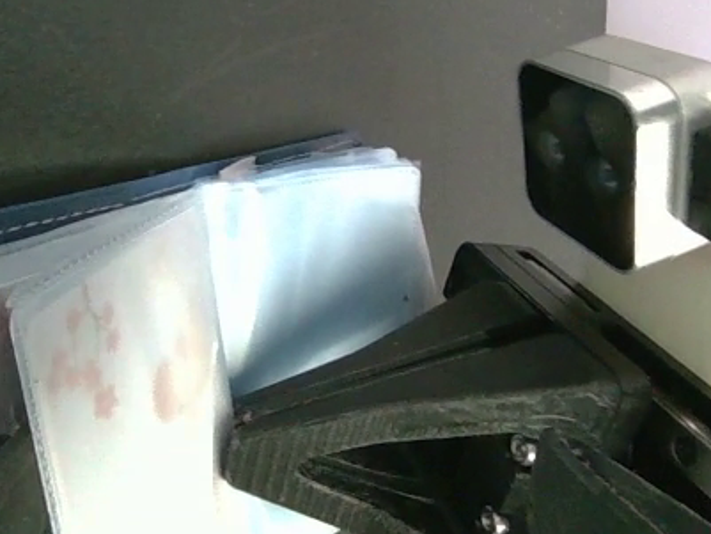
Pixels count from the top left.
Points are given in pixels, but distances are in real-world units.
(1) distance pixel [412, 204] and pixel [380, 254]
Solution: 1.7 centimetres
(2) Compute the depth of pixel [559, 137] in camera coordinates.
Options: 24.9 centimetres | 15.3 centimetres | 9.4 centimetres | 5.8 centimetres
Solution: 15.3 centimetres
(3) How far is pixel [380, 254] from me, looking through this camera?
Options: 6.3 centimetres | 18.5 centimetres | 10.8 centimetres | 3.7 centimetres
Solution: 18.5 centimetres
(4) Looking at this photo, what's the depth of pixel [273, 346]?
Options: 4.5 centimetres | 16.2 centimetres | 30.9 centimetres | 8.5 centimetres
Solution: 16.2 centimetres
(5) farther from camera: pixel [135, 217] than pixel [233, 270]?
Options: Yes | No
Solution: No
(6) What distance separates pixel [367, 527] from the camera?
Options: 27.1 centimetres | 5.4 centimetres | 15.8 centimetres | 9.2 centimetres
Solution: 15.8 centimetres
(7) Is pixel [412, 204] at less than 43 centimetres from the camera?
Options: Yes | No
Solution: Yes
